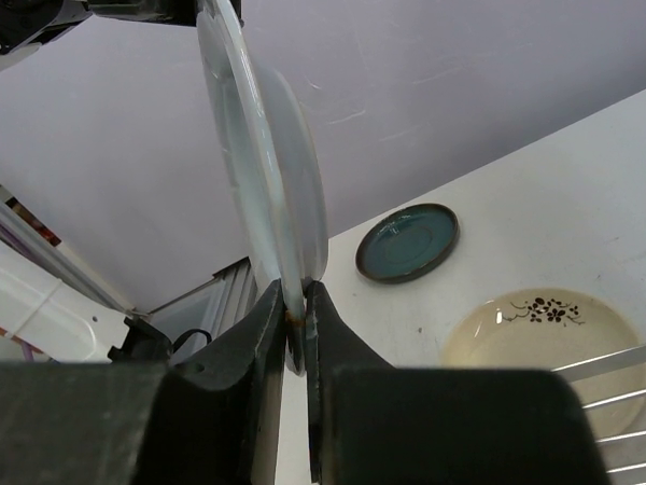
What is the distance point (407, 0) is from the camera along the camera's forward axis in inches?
20.92

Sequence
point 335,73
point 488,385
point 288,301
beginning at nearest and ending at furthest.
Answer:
point 488,385 < point 288,301 < point 335,73

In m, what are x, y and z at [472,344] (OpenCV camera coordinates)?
(0.137, 0.093, 0.387)

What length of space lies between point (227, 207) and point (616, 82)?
60.0cm

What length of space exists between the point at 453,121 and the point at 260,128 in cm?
56.9

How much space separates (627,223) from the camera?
15.73 inches

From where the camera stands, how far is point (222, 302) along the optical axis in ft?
2.334

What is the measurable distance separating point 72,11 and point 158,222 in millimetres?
490

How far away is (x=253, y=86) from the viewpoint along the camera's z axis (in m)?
0.108

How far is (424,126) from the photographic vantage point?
0.622 meters

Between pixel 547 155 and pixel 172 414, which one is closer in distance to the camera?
pixel 172 414

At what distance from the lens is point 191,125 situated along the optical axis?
0.627 m

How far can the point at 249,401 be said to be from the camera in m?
0.068

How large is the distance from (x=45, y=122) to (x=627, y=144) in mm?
781

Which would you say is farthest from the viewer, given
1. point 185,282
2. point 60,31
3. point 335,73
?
point 185,282

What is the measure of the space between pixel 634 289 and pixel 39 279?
53.3 cm

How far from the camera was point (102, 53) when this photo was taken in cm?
56.8

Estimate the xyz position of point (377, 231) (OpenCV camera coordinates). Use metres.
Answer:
(0.076, -0.016, 0.595)

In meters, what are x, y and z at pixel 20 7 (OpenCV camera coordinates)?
(-0.185, -0.144, 0.254)

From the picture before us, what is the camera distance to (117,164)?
2.176 feet

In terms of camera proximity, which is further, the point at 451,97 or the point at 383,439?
the point at 451,97

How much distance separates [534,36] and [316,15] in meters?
0.287

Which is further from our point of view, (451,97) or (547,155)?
(451,97)
